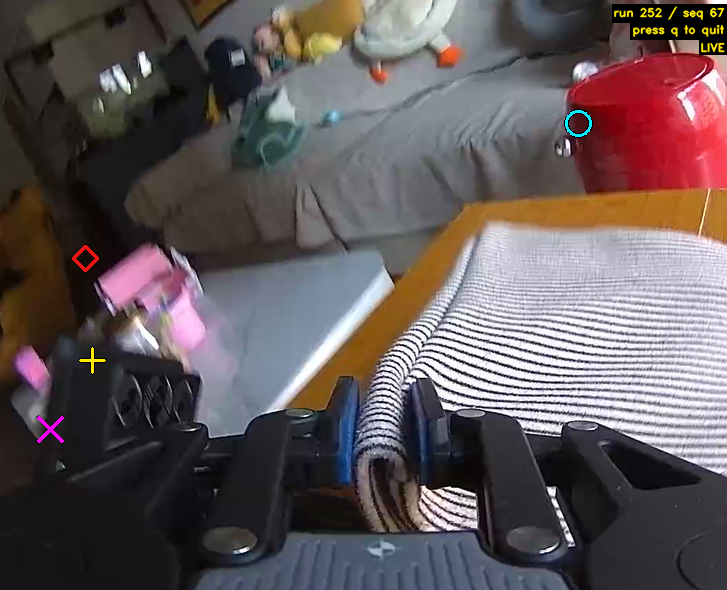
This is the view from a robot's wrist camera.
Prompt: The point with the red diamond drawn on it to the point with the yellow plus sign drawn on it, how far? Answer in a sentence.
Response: From the point with the red diamond drawn on it to the point with the yellow plus sign drawn on it it is 292.2 centimeters.

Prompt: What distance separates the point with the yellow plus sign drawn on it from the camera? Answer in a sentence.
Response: The point with the yellow plus sign drawn on it sits 18.0 centimeters from the camera.

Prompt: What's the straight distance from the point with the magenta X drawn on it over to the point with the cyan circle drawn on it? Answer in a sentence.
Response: The 3D distance between the point with the magenta X drawn on it and the point with the cyan circle drawn on it comes to 66.4 centimeters.

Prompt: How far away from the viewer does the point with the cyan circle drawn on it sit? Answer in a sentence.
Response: Measured from the camera, the point with the cyan circle drawn on it is 61.2 centimeters away.

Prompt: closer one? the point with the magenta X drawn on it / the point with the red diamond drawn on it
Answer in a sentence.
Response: Comparing the point with the magenta X drawn on it and the point with the red diamond drawn on it, the smaller distance from the camera belongs to the point with the magenta X drawn on it.

